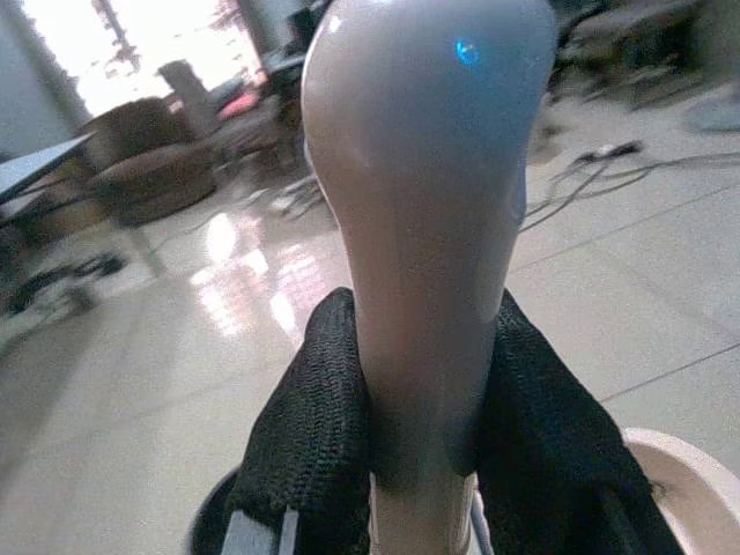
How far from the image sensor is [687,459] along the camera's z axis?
1.457 feet

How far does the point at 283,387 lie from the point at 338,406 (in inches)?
0.49

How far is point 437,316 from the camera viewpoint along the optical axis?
0.194ft

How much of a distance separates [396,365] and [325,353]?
1.1 centimetres

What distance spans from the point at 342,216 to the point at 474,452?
0.045 m

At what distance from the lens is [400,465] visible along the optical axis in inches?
2.81

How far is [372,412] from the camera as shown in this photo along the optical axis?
6.6cm

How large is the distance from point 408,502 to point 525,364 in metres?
0.032

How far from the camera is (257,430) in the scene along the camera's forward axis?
6.6 cm

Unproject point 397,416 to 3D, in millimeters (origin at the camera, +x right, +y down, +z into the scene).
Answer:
(3, 19, 65)

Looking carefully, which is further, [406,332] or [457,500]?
[457,500]

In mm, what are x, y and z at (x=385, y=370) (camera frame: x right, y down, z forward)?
(2, 12, 64)

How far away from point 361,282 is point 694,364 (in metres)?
1.102

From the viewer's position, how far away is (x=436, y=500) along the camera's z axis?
81mm

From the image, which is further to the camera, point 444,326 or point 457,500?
point 457,500

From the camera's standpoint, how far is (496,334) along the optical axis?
73 millimetres

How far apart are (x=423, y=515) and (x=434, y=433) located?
2.5 centimetres

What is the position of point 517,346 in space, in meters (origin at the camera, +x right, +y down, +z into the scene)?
(0.022, 0.010, 0.072)

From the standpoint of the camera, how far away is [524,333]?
76 millimetres

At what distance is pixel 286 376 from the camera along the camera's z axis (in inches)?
2.96
